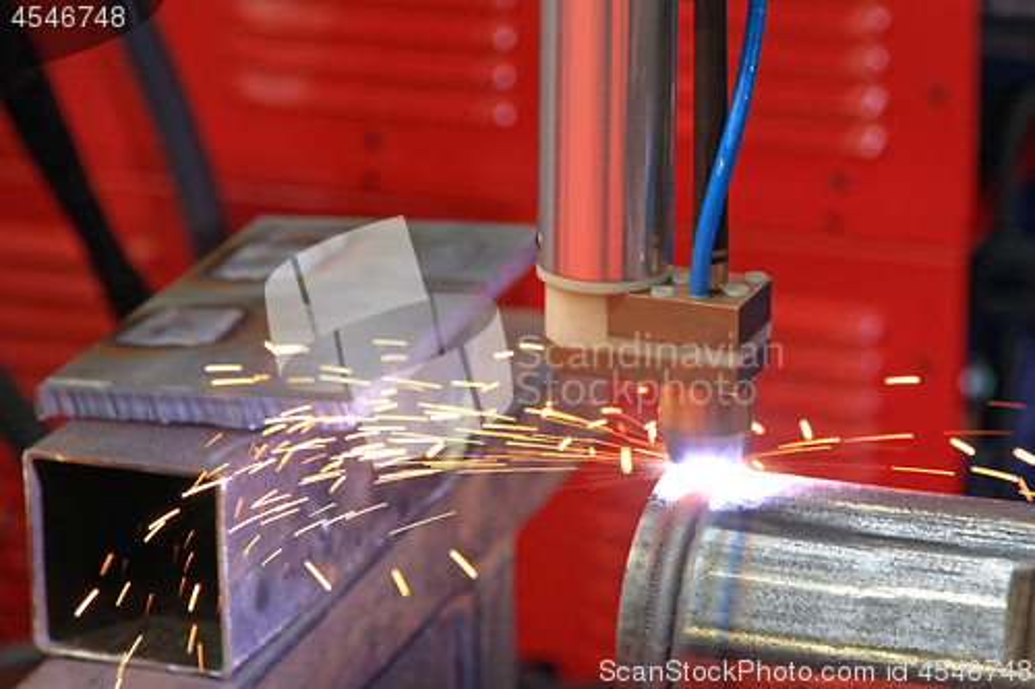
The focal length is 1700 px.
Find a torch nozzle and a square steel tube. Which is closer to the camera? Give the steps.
Torch nozzle: at (706, 423), depth: about 63.1 cm
Square steel tube: at (195, 541), depth: about 74.0 cm
Compare the depths: 63.1 < 74.0
Closer to the camera: torch nozzle
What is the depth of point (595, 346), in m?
0.614
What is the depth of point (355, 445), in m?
0.731
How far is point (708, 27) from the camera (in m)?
0.586
